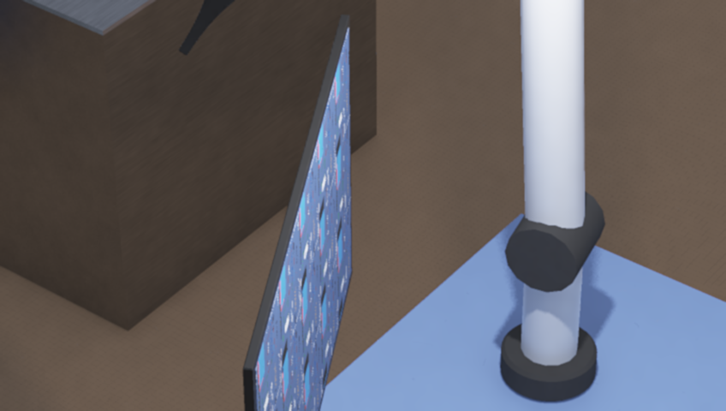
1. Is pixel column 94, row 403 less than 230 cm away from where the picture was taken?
No.
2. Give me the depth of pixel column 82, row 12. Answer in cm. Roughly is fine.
331
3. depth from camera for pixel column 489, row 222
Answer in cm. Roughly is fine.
380
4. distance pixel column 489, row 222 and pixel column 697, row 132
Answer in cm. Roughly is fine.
43
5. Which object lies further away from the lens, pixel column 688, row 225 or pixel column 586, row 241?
pixel column 688, row 225
